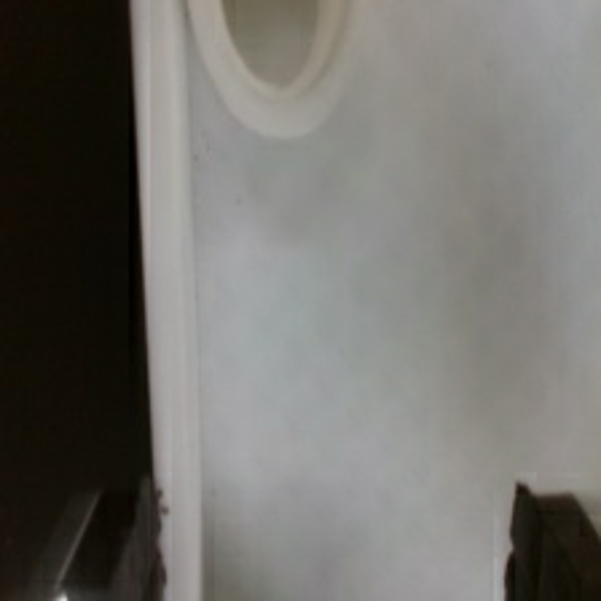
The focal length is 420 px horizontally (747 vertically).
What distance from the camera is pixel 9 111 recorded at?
10.1 cm

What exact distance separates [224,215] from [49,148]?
1.67 inches

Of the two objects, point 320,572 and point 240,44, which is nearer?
point 240,44

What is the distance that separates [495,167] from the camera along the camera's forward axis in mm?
119

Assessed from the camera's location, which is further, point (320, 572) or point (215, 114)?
point (320, 572)

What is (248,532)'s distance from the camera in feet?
0.403

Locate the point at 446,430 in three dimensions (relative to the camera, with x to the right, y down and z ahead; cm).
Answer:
(4.3, 2.3, 12.8)

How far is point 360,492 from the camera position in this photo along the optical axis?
4.98 inches

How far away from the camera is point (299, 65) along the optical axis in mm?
108

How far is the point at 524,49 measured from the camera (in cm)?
11.6

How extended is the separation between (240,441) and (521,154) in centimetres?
9.1

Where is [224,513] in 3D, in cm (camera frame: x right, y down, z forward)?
(-2.3, 3.5, 12.1)

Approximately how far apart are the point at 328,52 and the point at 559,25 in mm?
64

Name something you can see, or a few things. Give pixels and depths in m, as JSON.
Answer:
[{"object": "round socket", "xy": [283, 60], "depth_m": 0.107}]

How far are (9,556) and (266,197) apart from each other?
0.093 metres

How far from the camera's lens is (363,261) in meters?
0.118

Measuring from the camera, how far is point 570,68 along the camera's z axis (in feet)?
0.389
